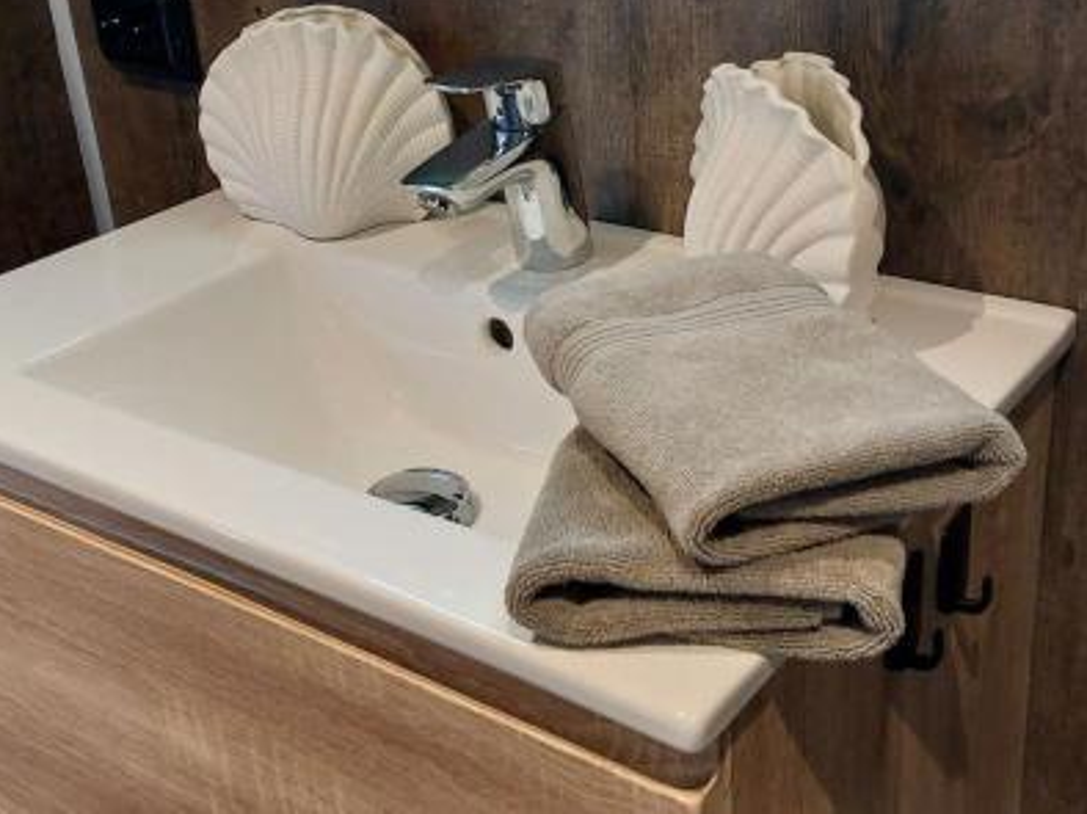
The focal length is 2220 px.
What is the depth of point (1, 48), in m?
1.629
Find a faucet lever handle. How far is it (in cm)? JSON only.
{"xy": [503, 92], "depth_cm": 130.5}
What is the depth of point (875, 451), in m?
0.987
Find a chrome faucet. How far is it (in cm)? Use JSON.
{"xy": [506, 164], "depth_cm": 131.2}
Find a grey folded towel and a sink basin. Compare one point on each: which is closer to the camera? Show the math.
Grey folded towel: pixel (738, 464), depth: about 98.4 cm
Sink basin: pixel (329, 376), depth: about 144.1 cm
Depths: 98.4 < 144.1
Closer to the camera: grey folded towel
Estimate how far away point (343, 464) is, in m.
1.400
